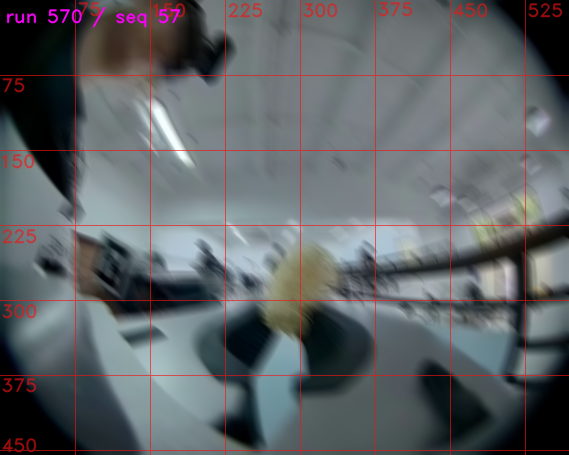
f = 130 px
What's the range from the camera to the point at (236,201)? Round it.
roughly 3.2 metres

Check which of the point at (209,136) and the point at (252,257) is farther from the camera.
the point at (252,257)

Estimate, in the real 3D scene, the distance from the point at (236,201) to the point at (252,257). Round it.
roughly 3.0 metres

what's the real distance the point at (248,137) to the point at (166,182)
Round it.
roughly 2.5 metres

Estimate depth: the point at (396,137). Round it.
roughly 2.4 metres

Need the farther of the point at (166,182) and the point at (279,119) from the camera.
the point at (166,182)

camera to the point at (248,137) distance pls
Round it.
roughly 2.4 metres

